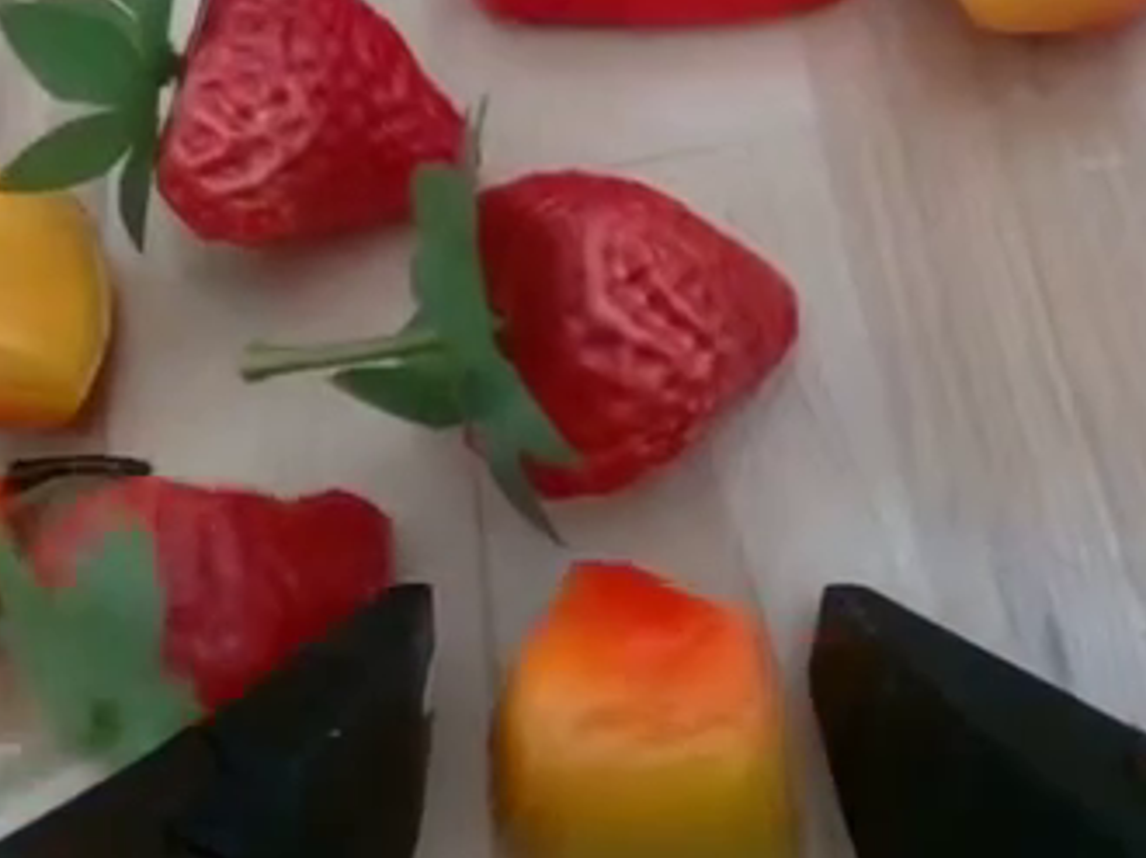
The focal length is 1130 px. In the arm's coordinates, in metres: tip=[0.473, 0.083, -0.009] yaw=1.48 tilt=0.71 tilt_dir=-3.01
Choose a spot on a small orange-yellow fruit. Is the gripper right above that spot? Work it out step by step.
Small orange-yellow fruit: at (644, 755)
Spot straight below the gripper: (631, 628)
Error right in the image ≈ 0.003 m
Error up in the image ≈ -0.013 m
Image right, in the arm's axes = (cos(yaw), sin(yaw)) = (cos(1.48), sin(1.48)) = (0.091, 0.996)
Image up, in the arm's axes = (-sin(yaw), cos(yaw)) = (-0.996, 0.091)
Move = error right * image right + error up * image up = 0.003 * (0.091, 0.996) + (-0.013) * (-0.996, 0.091) = (0.013, 0.002) m
Target = tip + move = (0.473, 0.083) + (0.013, 0.002) = (0.486, 0.085) m
Length of the move = sqrt(0.013^2 + 0.002^2) = 0.013 m
Lined up (within 0.02 m)? 0.013 < 0.02, so yes
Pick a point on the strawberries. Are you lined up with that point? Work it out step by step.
Strawberries: at (592, 328)
Spot straight below the gripper: (631, 628)
Error right in the image ≈ 0.000 m
Error up in the image ≈ 0.023 m
Image right, in the arm's axes = (cos(yaw), sin(yaw)) = (cos(1.48), sin(1.48)) = (0.091, 0.996)
Image up, in the arm's axes = (-sin(yaw), cos(yaw)) = (-0.996, 0.091)
Move = error right * image right + error up * image up = 0.000 * (0.091, 0.996) + 0.023 * (-0.996, 0.091) = (-0.023, 0.002) m
Target = tip + move = (0.473, 0.083) + (-0.023, 0.002) = (0.450, 0.085) m
Length of the move = sqrt((-0.023)^2 + 0.002^2) = 0.023 m
Lined up (within 0.02 m)? 0.023 >= 0.02, so no
